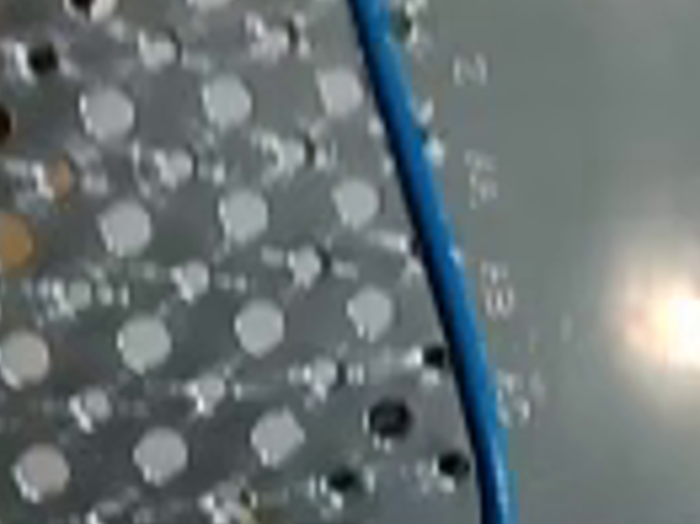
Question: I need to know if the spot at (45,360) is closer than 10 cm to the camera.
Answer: no

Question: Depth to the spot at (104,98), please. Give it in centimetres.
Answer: Around 28.1 cm.

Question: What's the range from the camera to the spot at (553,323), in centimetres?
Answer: That's 28.8 cm.

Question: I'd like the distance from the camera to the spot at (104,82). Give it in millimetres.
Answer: It's 281 mm away.

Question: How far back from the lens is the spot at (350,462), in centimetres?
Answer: That's 28.4 cm.

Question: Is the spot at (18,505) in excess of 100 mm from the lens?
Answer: yes

